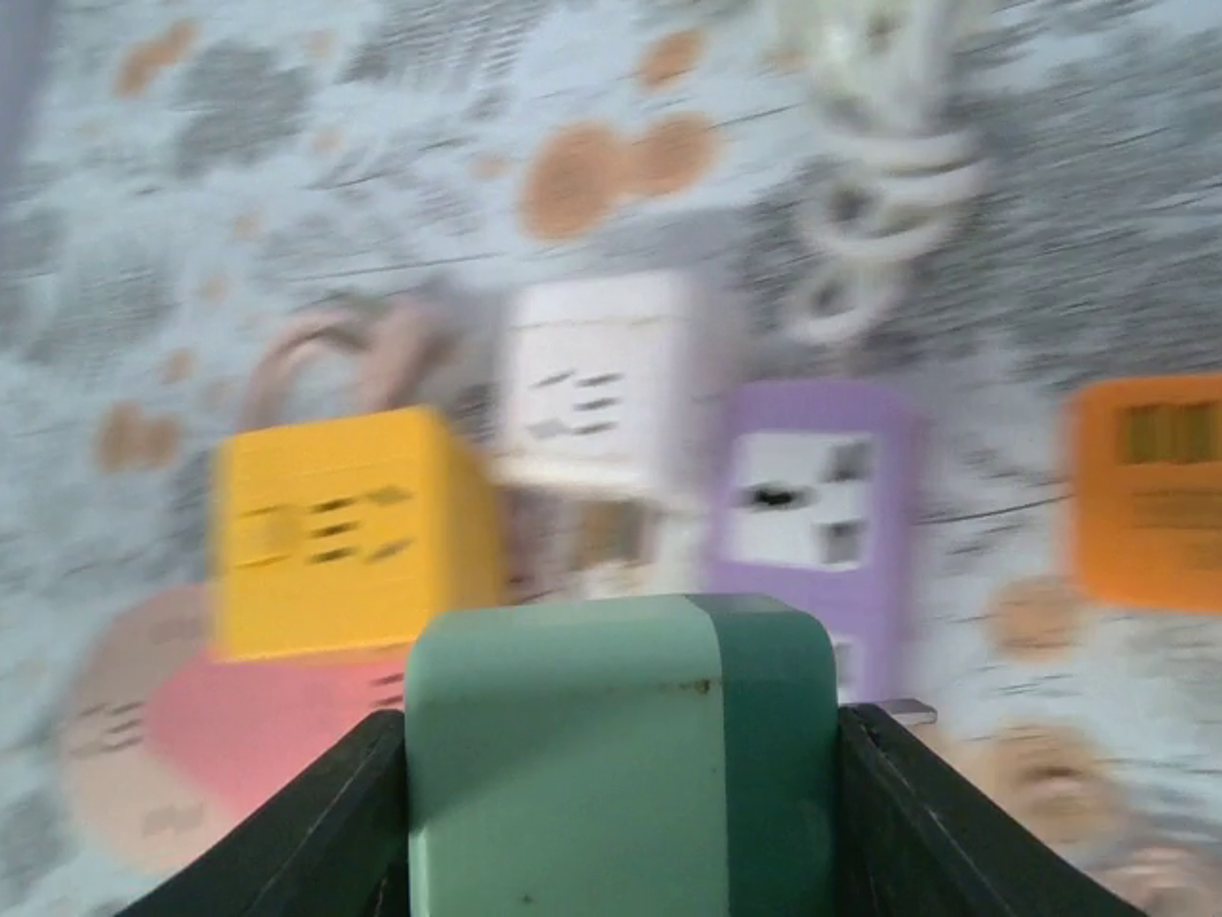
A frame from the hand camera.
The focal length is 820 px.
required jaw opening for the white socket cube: 62 mm
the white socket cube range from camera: 210 mm
